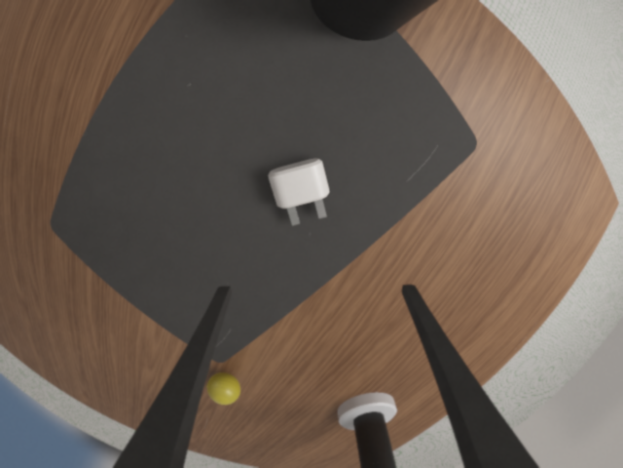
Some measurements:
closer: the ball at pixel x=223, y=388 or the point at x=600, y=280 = the ball at pixel x=223, y=388
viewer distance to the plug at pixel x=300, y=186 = 0.20 m
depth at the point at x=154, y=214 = 0.22 m
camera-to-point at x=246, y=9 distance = 0.16 m
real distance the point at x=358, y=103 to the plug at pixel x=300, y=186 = 0.08 m
